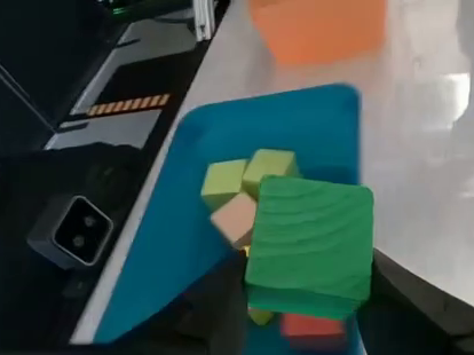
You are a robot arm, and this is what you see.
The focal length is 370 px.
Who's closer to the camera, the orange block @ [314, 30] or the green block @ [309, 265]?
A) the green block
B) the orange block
A
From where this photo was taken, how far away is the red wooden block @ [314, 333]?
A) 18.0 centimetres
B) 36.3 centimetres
A
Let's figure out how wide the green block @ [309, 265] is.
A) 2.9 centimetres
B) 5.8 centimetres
A
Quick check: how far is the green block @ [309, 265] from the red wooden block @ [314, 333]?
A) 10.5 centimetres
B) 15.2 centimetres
A
